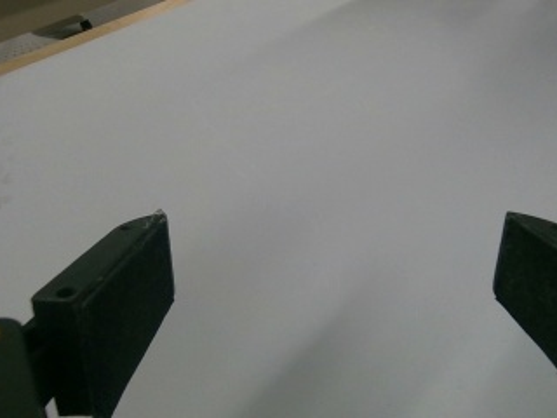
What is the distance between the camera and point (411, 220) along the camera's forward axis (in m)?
0.194

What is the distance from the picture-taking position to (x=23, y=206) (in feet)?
0.777

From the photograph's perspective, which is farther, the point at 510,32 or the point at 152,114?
the point at 510,32

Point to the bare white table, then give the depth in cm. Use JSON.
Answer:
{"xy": [315, 131], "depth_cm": 25.1}

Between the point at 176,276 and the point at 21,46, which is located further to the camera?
the point at 21,46

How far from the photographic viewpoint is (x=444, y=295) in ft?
0.541

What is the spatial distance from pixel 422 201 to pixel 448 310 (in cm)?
6.4

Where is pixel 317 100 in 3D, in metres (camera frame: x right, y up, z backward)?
(0.029, 0.079, -0.275)

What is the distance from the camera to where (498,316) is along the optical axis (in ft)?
0.511

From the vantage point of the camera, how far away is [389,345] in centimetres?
15.4

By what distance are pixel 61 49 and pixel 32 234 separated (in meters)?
0.302

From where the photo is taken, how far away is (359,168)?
224 millimetres

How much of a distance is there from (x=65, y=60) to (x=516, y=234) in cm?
40.8

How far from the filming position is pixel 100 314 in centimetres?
6.8

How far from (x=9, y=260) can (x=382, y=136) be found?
0.745ft

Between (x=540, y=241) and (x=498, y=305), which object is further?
(x=498, y=305)

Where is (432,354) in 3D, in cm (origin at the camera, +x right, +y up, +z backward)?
(6.2, -5.9, -14.9)

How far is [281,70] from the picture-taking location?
308mm
